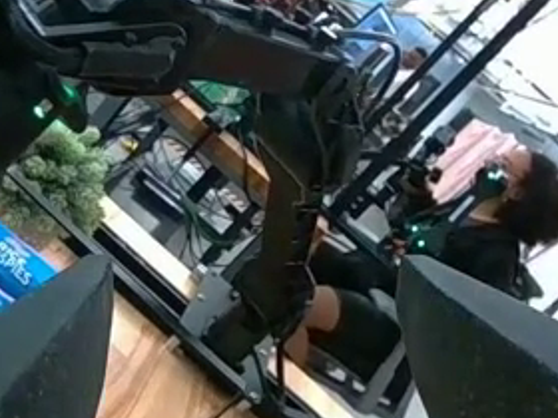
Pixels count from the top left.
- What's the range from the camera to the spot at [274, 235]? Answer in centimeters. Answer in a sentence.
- In this image, the depth of the spot at [274, 235] is roughly 62.0 centimeters.
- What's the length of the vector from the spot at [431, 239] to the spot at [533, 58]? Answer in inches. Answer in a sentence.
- The direct distance between the spot at [431, 239] and the spot at [533, 58] works out to 123.5 inches.
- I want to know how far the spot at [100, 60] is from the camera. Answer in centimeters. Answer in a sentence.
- Measured from the camera, the spot at [100, 60] is 25.4 centimeters away.
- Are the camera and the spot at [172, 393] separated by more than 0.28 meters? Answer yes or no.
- Yes.
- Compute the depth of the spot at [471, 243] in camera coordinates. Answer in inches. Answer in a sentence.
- The z-distance from the camera to the spot at [471, 243] is 79.1 inches.
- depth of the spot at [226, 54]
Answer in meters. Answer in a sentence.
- The camera is separated from the spot at [226, 54] by 0.333 meters.
